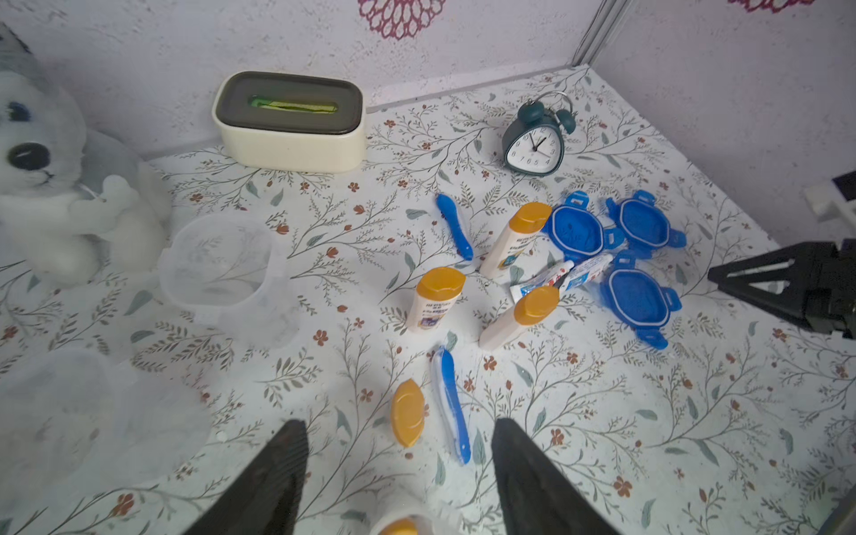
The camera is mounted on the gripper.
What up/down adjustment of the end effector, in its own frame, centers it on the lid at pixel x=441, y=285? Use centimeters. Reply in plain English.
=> The up/down offset of the lid at pixel x=441, y=285 from the tool axis, in the gripper's own frame, is 4.5 cm down.
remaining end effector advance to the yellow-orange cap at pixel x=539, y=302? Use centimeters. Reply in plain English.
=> Ignoring sideways offset, the yellow-orange cap at pixel x=539, y=302 is ahead of the fingertips along the tool axis by 15.6 cm.
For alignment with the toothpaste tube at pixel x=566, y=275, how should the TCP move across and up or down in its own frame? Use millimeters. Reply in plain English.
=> The sideways and vertical offset from the gripper's axis to the toothpaste tube at pixel x=566, y=275 is 215 mm to the right and 106 mm down.
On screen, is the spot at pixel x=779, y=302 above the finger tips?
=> Yes.
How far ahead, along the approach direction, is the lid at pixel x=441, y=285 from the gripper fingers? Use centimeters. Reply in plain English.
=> The forward offset of the lid at pixel x=441, y=285 from the gripper's fingertips along the gripper's pointing direction is 16.4 cm.
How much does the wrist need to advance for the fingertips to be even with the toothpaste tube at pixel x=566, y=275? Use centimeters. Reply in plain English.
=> The along-axis distance from the fingertips to the toothpaste tube at pixel x=566, y=275 works out to 29.1 cm.
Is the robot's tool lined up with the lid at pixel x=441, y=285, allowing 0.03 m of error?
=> No
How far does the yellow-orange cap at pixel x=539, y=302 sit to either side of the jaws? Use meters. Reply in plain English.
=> The lateral move that lines the hand up with the yellow-orange cap at pixel x=539, y=302 is 0.115 m to the right.
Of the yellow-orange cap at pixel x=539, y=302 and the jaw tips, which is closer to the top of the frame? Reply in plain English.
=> The yellow-orange cap at pixel x=539, y=302 is closer to the top edge than the jaw tips.
